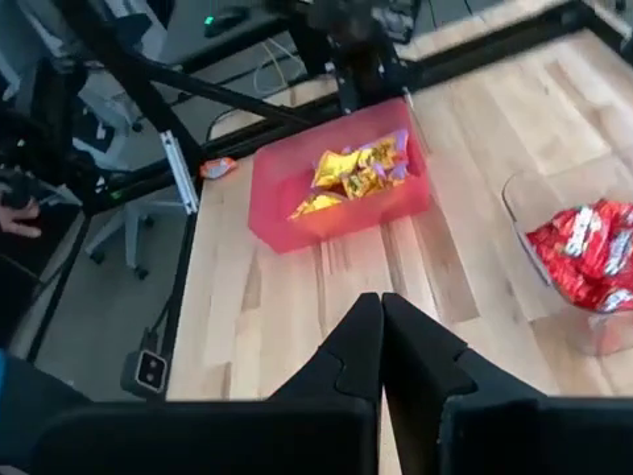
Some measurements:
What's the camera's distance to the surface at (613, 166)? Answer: 49.7 centimetres
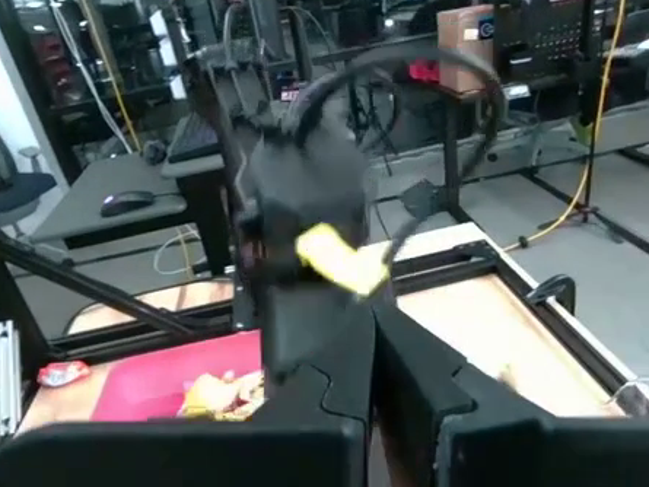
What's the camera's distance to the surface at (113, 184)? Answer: 130.7 centimetres
